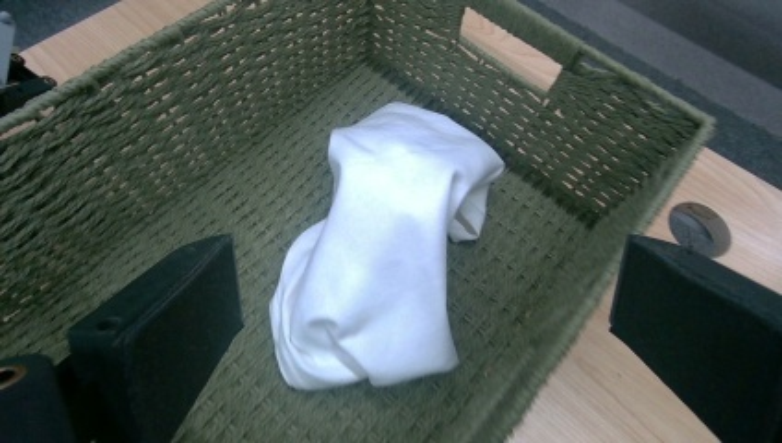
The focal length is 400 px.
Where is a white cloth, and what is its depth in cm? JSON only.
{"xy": [356, 309], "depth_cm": 21.6}
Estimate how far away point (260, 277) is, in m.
0.278
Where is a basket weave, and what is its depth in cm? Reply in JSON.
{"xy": [165, 154], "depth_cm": 26.3}
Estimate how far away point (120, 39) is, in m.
0.375
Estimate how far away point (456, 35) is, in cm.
29.5
